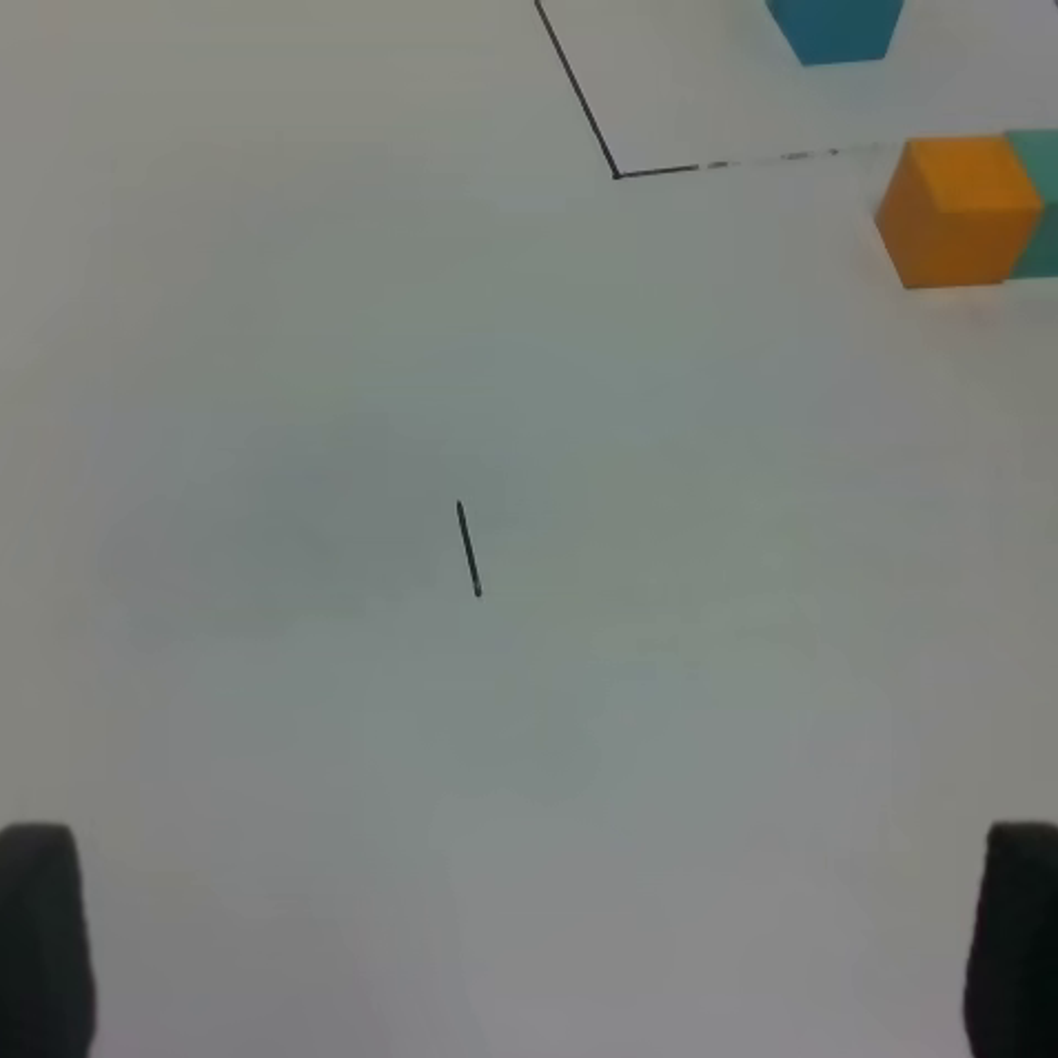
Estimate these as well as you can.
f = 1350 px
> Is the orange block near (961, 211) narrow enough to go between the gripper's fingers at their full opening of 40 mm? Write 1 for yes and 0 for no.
0
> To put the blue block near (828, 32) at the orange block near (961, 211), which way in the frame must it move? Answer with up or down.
Down
